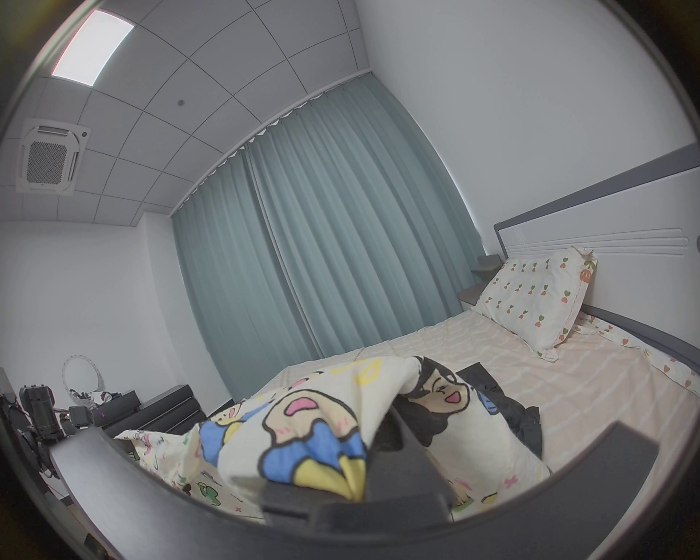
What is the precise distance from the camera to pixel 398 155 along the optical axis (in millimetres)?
1435

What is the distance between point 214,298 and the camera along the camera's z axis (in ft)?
6.529

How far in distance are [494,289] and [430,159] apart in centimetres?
119.9

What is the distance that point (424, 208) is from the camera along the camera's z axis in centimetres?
145.3

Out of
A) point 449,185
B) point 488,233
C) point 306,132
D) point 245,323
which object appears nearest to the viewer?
point 488,233

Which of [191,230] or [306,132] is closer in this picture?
[306,132]

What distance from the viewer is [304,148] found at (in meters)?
1.614

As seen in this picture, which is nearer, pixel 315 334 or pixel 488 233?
pixel 488 233

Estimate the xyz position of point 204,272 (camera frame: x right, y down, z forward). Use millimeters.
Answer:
(-1809, -97, 2002)

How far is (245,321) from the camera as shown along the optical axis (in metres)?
1.900

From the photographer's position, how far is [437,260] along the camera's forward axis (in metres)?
1.462

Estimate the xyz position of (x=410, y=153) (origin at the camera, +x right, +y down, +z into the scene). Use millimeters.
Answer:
(533, -1104, 1412)

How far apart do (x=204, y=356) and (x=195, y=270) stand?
44.56 inches

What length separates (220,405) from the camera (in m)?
1.870

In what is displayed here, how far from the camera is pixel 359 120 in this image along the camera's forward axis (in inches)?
57.91

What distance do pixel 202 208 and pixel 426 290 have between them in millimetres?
2781

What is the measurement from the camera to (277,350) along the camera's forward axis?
1833mm

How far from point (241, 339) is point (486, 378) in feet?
7.393

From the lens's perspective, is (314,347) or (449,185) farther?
(314,347)

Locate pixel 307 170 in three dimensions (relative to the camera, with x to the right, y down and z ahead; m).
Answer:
(-0.396, -1.040, 1.623)

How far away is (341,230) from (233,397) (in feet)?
8.375

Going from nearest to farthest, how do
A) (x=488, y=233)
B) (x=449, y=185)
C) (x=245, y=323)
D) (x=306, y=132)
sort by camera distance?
(x=488, y=233), (x=449, y=185), (x=306, y=132), (x=245, y=323)

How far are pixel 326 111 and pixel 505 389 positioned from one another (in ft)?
8.030
